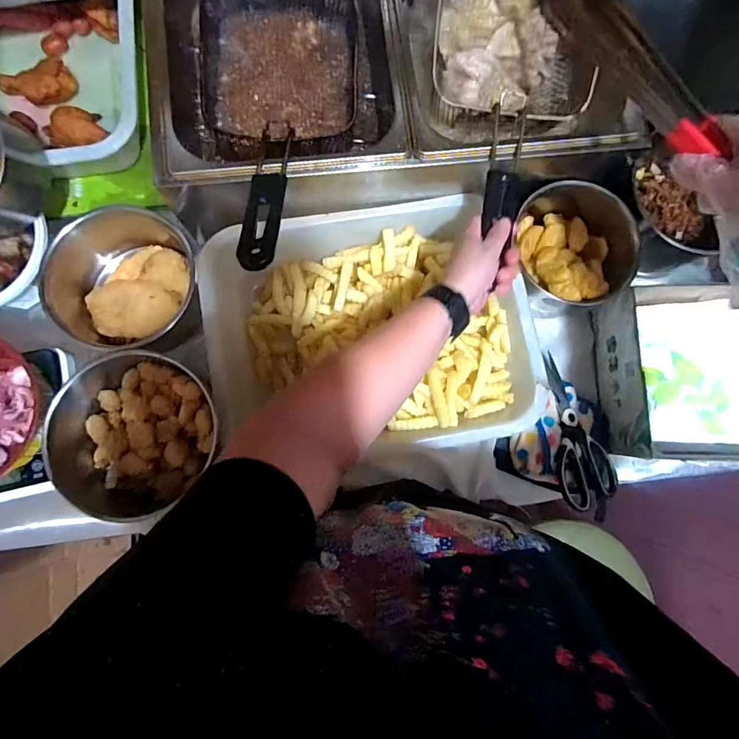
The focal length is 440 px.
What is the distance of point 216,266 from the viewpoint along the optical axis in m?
0.53

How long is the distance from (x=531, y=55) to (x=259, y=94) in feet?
1.13

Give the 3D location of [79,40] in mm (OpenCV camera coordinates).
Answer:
(-415, -471, 633)

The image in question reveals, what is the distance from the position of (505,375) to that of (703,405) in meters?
0.26

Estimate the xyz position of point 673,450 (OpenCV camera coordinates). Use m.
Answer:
(0.349, 0.093, 0.505)

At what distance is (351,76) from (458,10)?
149 millimetres

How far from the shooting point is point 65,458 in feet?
1.65

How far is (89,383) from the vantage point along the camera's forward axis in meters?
0.52

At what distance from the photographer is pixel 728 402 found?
560 mm

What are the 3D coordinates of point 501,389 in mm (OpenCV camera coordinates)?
(160, 24, 535)

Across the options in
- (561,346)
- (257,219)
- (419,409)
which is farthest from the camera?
(561,346)

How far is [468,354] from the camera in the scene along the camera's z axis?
1.773 ft

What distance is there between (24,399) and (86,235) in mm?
218

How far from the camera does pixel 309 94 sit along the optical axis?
0.57 metres

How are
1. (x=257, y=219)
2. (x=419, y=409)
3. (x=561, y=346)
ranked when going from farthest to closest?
(x=561, y=346), (x=419, y=409), (x=257, y=219)

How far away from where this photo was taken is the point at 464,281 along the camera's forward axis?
43.1cm

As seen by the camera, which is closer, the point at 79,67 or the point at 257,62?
the point at 257,62

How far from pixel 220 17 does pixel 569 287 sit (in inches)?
22.01

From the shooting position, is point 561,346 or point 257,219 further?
point 561,346

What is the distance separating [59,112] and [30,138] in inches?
5.30

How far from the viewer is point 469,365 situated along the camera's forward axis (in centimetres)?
53.5

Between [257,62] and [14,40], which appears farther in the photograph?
[14,40]

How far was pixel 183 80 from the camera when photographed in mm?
550
